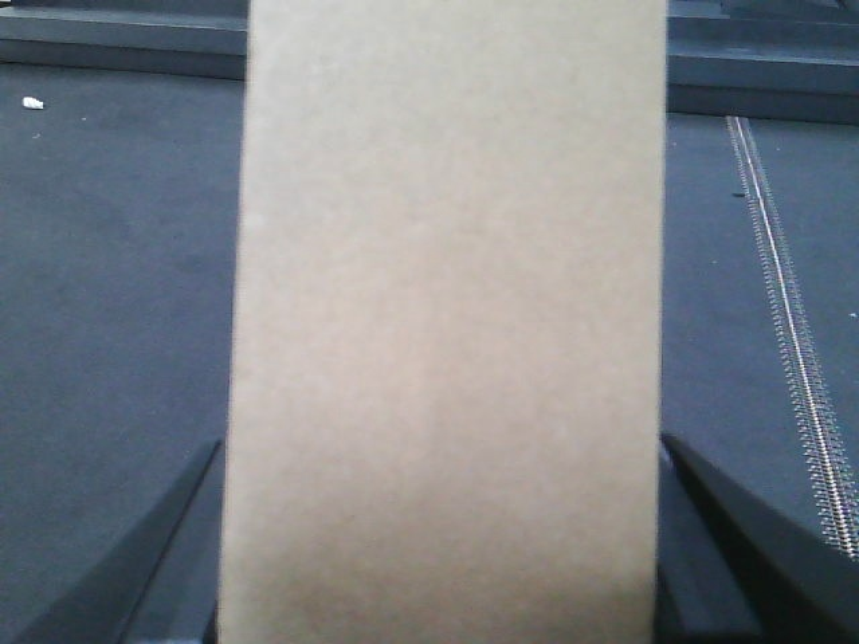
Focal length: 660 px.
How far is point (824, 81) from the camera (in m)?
0.853
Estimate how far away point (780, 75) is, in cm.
86.5
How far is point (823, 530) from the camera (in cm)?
43.9
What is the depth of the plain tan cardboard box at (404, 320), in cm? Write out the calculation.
True size: about 5.1 cm
Endpoints: (237, 317), (657, 326)
Size in the image = sqrt((657 - 237)^2 + (326 - 317)^2) = 420 px
Distance from the camera = focal length * true size / size in the image = 660 * 5.1 / 420 = 8.0 cm
